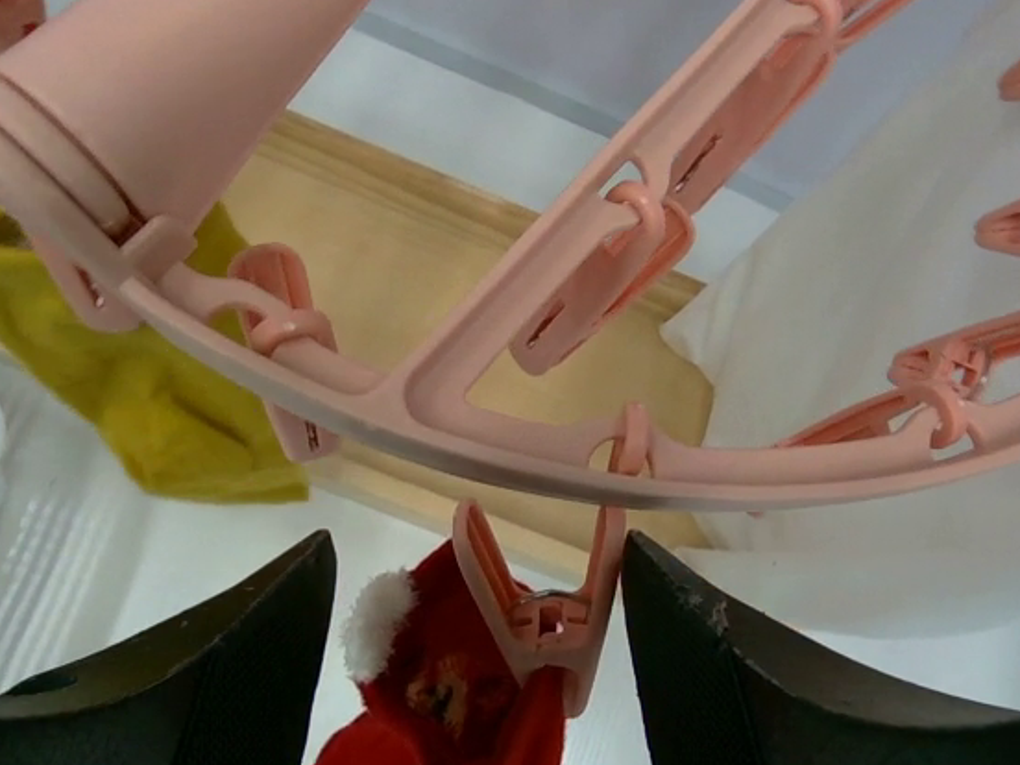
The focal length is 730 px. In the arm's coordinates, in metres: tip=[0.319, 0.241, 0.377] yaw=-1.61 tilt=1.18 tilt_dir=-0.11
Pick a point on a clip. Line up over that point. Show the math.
Clip: at (540, 614)
Going straight down, the gripper lands at: (475, 542)
Gap right in the image ≈ 0.013 m
Gap up in the image ≈ -0.015 m
Image right, in the arm's axes = (cos(yaw), sin(yaw)) = (cos(-1.61), sin(-1.61)) = (-0.039, -0.999)
Image up, in the arm's axes = (-sin(yaw), cos(yaw)) = (0.999, -0.039)
Move = gap right * image right + gap up * image up = 0.013 * (-0.039, -0.999) + (-0.015) * (0.999, -0.039) = (-0.015, -0.012) m
Target = tip + move = (0.319, 0.241) + (-0.015, -0.012) = (0.304, 0.229) m
Distance to move = sqrt((-0.015)^2 + (-0.012)^2) = 0.019 m
Already lined up (within 0.02 m)? 0.019 < 0.02, so yes
